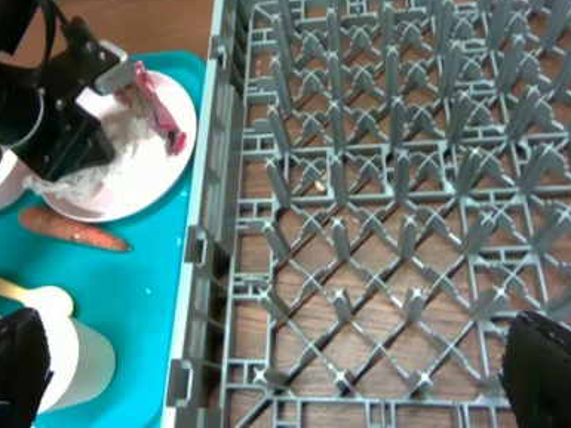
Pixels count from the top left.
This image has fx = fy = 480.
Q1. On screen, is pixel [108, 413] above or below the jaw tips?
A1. below

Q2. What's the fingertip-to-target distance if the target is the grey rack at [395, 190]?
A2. roughly 0.342 meters

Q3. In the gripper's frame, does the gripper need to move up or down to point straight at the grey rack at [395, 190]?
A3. down

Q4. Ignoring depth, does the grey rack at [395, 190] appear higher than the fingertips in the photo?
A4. yes

